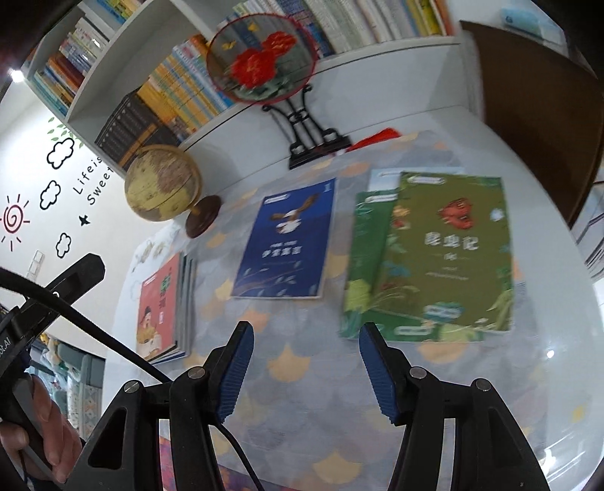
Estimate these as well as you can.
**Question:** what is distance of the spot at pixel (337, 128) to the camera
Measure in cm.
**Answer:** approx. 47.6 cm

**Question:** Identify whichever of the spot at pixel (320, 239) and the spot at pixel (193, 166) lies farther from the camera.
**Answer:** the spot at pixel (193, 166)

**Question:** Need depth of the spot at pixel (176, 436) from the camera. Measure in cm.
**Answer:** approx. 4.4 cm

